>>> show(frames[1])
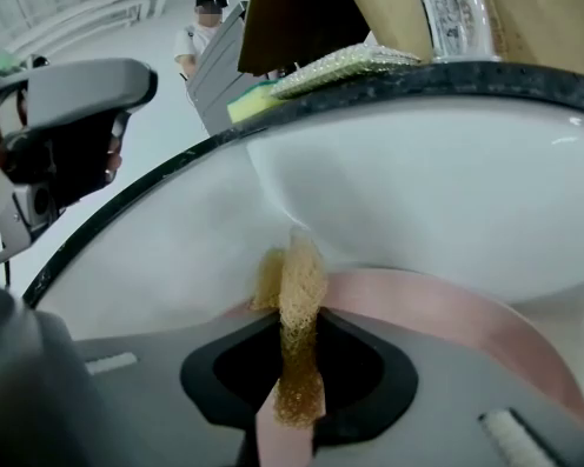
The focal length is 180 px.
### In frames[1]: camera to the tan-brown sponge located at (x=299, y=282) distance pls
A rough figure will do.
0.10 metres

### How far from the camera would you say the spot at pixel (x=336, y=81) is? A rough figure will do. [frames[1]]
0.08 metres

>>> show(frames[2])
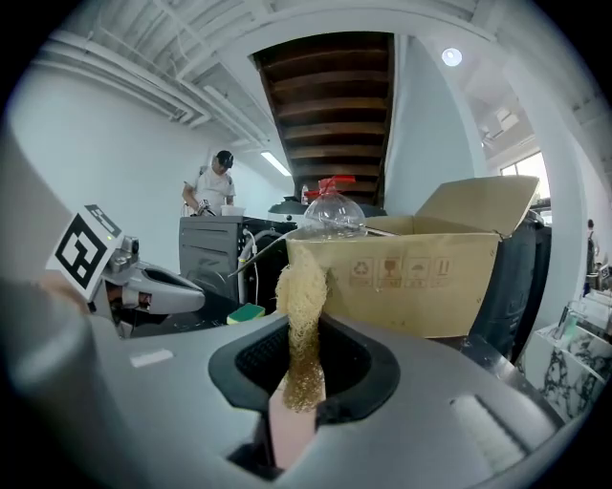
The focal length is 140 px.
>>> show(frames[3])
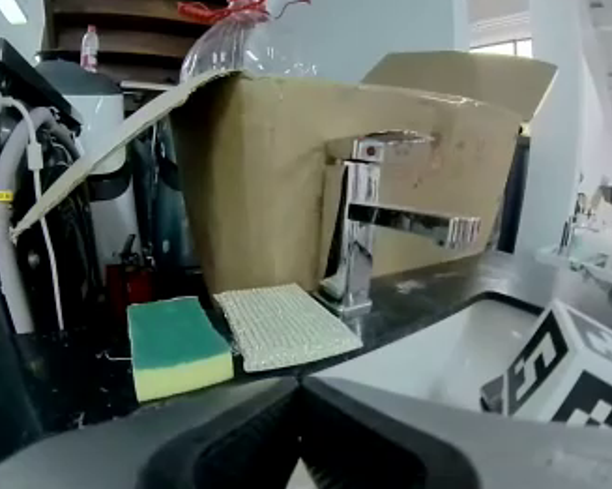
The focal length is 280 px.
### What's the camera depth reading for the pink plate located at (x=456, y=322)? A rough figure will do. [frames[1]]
0.09 metres

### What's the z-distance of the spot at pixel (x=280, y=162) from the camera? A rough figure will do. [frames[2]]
2.85 metres

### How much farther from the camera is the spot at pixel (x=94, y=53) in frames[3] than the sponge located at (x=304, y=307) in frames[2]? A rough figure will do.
0.74 metres

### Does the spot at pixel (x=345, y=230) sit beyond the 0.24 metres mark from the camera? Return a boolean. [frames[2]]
true

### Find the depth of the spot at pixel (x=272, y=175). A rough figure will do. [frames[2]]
3.52 metres

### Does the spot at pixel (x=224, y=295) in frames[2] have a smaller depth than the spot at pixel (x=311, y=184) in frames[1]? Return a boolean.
false

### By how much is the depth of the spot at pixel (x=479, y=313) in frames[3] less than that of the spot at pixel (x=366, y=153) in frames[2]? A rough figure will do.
1.11 metres

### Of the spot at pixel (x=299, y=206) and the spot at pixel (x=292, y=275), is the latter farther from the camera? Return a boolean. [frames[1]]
false

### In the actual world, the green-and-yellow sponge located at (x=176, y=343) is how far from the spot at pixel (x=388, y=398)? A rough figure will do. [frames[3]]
0.14 metres

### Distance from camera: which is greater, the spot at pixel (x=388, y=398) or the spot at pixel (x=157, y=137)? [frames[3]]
the spot at pixel (x=157, y=137)

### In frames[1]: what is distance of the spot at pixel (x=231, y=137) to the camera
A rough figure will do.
0.18 metres

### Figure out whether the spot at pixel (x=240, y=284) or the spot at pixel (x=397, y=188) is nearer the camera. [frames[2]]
the spot at pixel (x=240, y=284)

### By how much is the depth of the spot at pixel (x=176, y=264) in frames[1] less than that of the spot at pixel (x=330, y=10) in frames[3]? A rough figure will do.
0.88 metres

